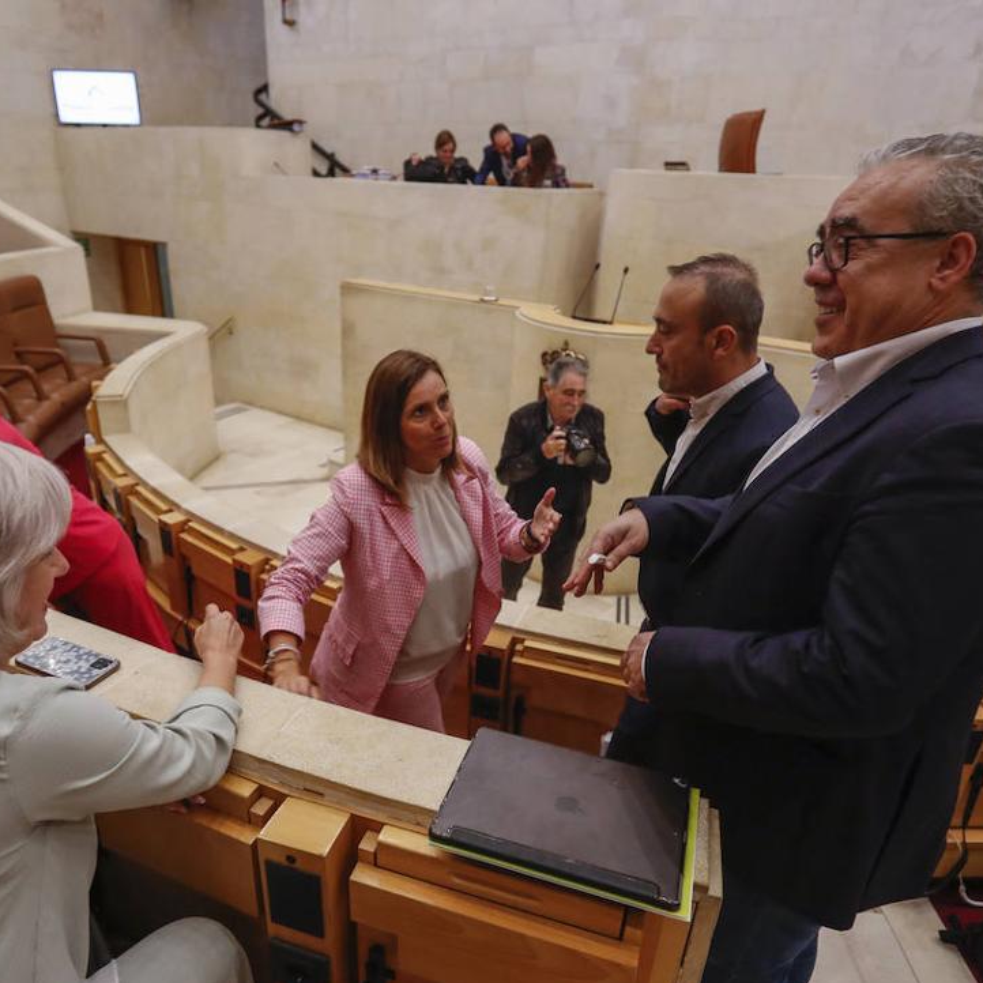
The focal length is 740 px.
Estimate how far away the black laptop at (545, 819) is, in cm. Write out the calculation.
Edges: (451, 781), (687, 852)
Actual size ≈ 33.5 cm
Size in pixels = √((687 − 451)² + (852 − 781)²) = 246 px
Depth = focal length × actual size ÷ size in pixels = 740 × 33.5 ÷ 246 = 100.8 cm
